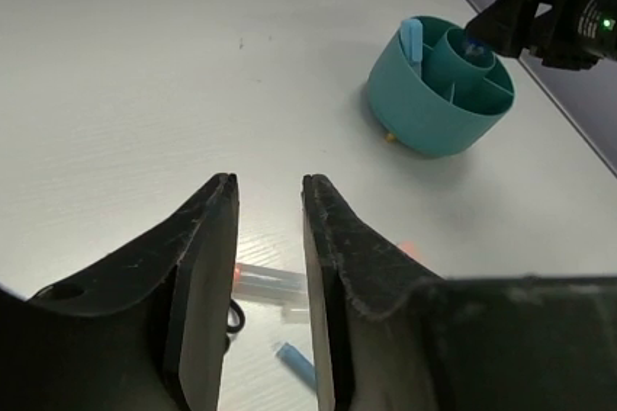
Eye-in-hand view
Which is closest to the pincers, the short round teal organiser cup at <439, 105> or the light-blue-capped marker at <288, 352>? Answer in a sentence. It would be the light-blue-capped marker.
